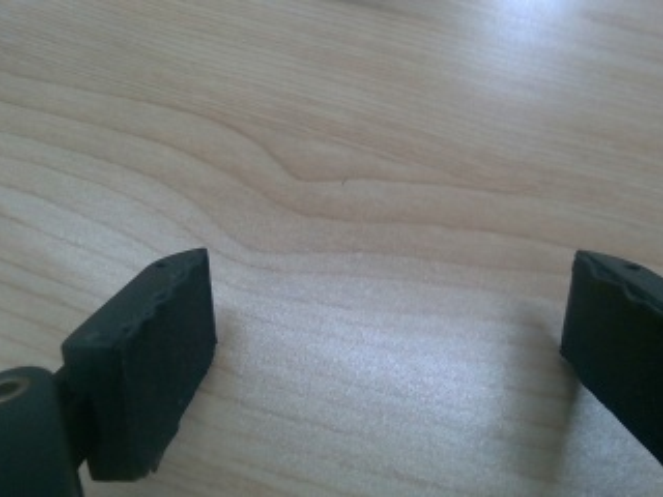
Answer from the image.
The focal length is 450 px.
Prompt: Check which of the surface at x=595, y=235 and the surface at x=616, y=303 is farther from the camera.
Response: the surface at x=595, y=235

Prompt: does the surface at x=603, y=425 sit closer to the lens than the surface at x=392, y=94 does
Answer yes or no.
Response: yes

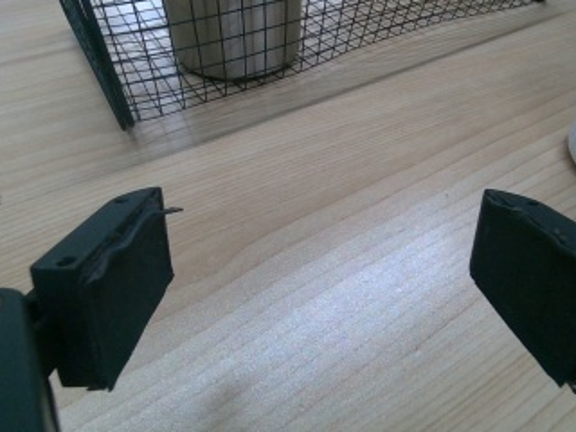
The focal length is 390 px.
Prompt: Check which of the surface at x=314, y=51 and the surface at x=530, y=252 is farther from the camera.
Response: the surface at x=314, y=51

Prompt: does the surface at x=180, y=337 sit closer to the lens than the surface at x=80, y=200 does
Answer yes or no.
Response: yes

